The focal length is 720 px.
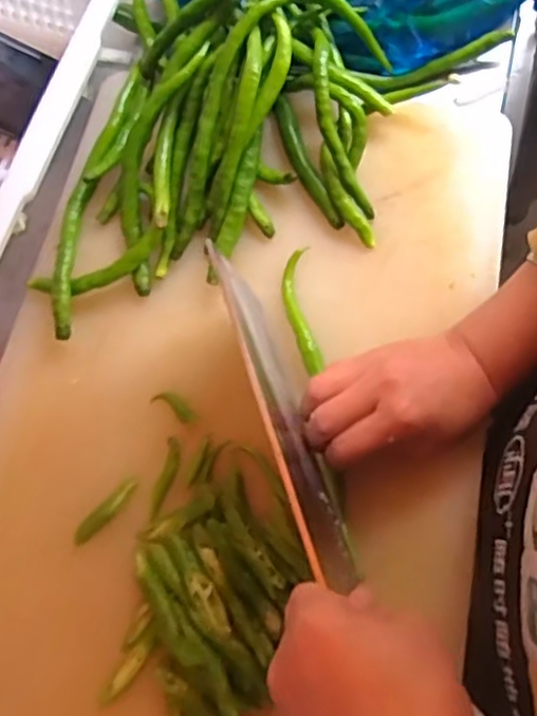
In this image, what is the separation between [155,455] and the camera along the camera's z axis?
1.767 feet

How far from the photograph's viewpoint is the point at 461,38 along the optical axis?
0.55 meters

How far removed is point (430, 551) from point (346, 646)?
0.613 feet

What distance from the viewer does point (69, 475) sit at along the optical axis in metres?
0.55

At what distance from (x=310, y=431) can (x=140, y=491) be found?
0.13 m

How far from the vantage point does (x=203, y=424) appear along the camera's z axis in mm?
536

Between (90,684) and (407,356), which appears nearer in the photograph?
(407,356)

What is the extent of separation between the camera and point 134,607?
52.8 cm

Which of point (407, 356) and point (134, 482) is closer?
point (407, 356)

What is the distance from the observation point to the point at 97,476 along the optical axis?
54.5cm

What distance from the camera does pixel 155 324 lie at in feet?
1.83

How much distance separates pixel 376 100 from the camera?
0.53 metres

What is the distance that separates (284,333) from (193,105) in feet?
0.63

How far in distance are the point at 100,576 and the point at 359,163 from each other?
0.32 metres

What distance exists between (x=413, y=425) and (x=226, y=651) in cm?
16.9

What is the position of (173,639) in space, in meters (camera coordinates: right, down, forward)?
(-0.049, 0.154, 0.497)

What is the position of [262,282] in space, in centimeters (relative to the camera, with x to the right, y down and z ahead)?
(-0.3, -5.7, 53.8)

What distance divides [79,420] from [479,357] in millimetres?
280

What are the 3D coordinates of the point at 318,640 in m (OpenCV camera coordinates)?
(0.024, 0.106, 0.329)

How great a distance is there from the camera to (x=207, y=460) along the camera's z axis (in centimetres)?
52.7
